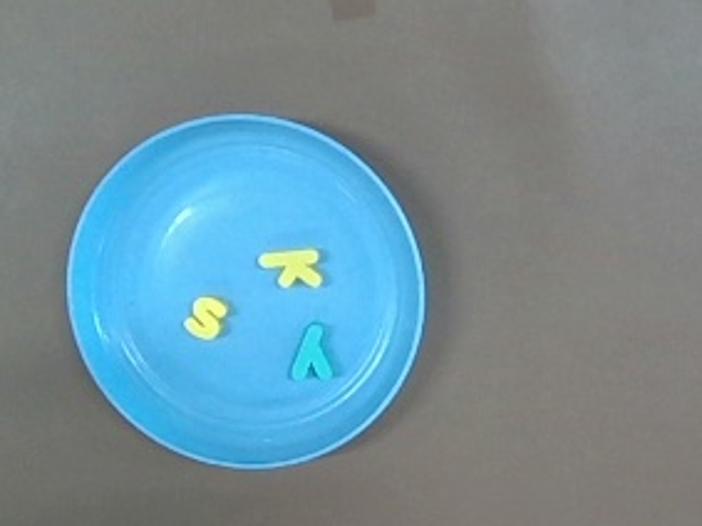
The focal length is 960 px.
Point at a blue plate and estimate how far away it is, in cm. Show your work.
Pixel: (244, 279)
Opposite edges: (68, 291), (422, 291)
Span in pixels = 422 − 68 = 354 px
Actual span ≈ 19.7 cm
Depth = focal length × actual span / span in pixels = 960 × 19.7 / 354 = 53.4 cm
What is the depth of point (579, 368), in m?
0.571
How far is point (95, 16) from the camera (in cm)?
52.8
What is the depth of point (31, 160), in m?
0.542
